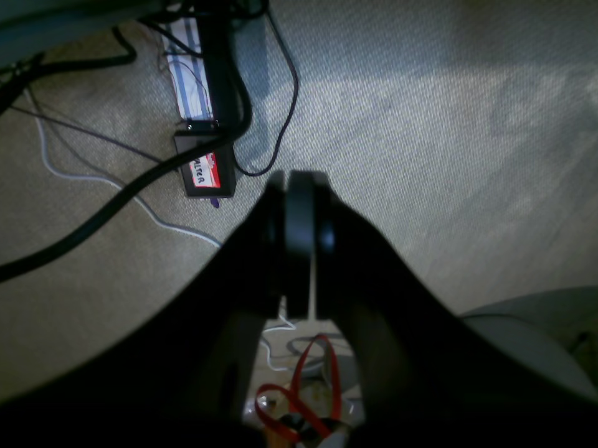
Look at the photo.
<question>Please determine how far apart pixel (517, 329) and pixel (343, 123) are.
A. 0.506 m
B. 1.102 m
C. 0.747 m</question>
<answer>C. 0.747 m</answer>
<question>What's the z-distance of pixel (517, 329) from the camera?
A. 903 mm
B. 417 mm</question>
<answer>A. 903 mm</answer>
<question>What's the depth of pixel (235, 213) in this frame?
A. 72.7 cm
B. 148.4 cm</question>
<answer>A. 72.7 cm</answer>
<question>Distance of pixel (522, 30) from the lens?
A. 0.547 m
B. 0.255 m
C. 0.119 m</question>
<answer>A. 0.547 m</answer>
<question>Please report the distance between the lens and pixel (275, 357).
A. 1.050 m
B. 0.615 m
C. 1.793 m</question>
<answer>A. 1.050 m</answer>
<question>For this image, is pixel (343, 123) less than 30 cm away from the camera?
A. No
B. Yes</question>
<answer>A. No</answer>
